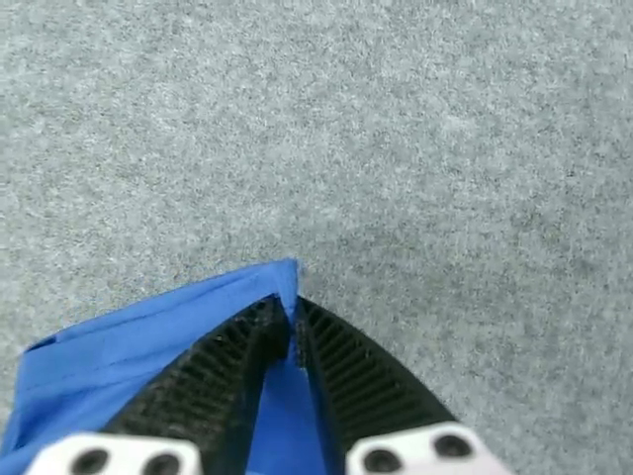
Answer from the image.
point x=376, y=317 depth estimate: 0.194 m.
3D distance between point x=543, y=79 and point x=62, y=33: 0.222 m.
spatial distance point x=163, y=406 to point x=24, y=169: 0.168 m.
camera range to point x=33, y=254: 0.201 m.
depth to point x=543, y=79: 0.202 m.
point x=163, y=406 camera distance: 0.088 m.
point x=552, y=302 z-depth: 0.192 m.
